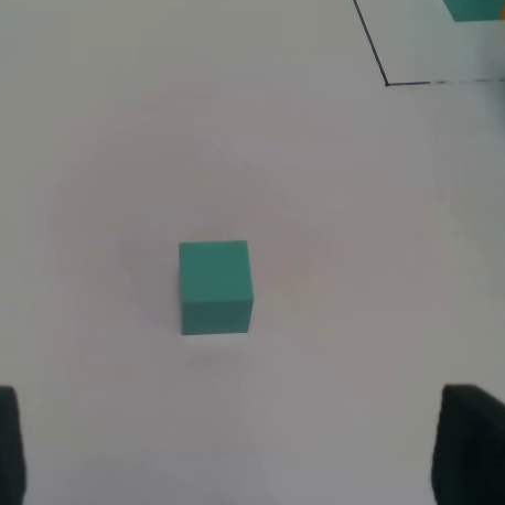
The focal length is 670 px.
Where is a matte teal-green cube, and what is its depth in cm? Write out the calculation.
Position in the image: (215, 268)
Opposite edges: (214, 241), (218, 333)
Size in the image = √((218 − 214)² + (333 − 241)²) = 92 px
True size ≈ 4.8 cm
Distance from the camera = focal length × true size ÷ size in the image = 670 × 4.8 ÷ 92 = 35.0 cm
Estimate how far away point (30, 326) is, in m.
0.359
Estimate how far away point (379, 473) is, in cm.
31.6
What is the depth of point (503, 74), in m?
0.485
